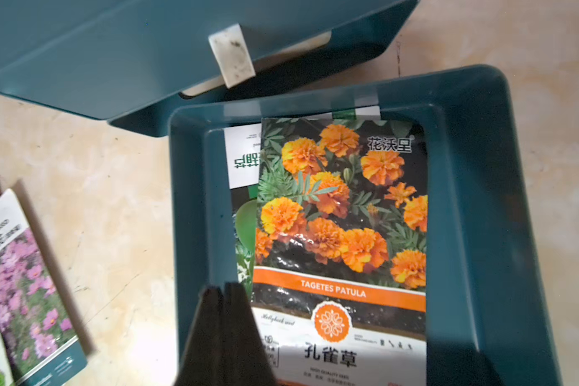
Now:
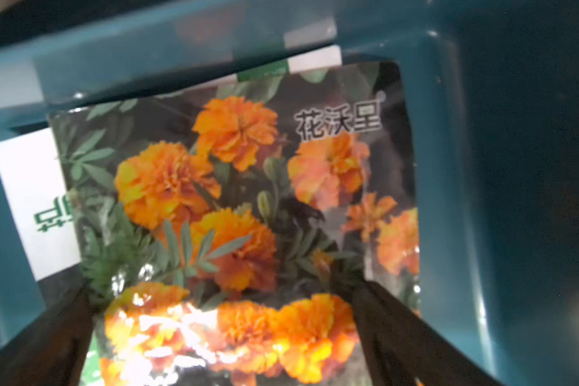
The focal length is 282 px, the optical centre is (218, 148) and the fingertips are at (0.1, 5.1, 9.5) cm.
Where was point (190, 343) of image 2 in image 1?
[298, 233]
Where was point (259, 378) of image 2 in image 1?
[329, 261]
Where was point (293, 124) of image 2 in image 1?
[366, 141]
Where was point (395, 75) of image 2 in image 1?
[420, 130]
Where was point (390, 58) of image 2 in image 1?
[414, 119]
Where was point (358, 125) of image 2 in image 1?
[399, 148]
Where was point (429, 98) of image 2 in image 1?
[437, 143]
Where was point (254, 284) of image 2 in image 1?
[335, 212]
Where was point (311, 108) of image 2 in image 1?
[376, 136]
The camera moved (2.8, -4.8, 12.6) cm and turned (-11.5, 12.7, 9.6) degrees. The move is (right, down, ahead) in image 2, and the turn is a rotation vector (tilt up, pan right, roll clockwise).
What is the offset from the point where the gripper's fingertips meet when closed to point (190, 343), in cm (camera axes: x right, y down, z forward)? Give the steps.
Match in image 1: (298, 233)
Lens distortion: small
Corrected for the turn = (298, 233) rotated by (11.5, -12.7, -9.6) degrees = (239, 164)
Parallax in y = 164 − 343 = -179 px
Pixels from centre = 164 − 148 = 16 px
Depth = (focal length × move down − pixels from centre × move ahead) / parallax = (282 × (-4.8) − 16 × 12.6) / (-179) = (-1353.6 − 201.6) / (-179) = -1555.2 / (-179) = 8.7 cm
Right of the camera ≈ -0.9 cm
Down from the camera ≈ 5.6 cm
Offset = (right, down, depth) − fingertips = (-0.9, 5.6, 8.7) − (0.1, 5.1, 9.5) = (-1.0, 0.5, -0.8) cm
Between the fingers? yes
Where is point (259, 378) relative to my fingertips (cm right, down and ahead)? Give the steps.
Match in image 1: (329, 261)
Lens distortion: small
Corrected for the turn = (329, 261) rotated by (11.5, -12.7, -9.6) degrees = (269, 182)
Parallax in y = 182 − 378 = -196 px
Pixels from centre = 182 − 148 = 34 px
Depth = (focal length × move down − pixels from centre × move ahead) / parallax = (282 × (-4.8) − 34 × 12.6) / (-196) = (-1353.6 − 428.4) / (-196) = -1782 / (-196) = 9.1 cm
Right of the camera ≈ 1.3 cm
Down from the camera ≈ 7.0 cm
Offset = (right, down, depth) − fingertips = (1.3, 7.0, 9.1) − (0.1, 5.1, 9.5) = (1.2, 1.9, -0.4) cm
Between the fingers? maybe
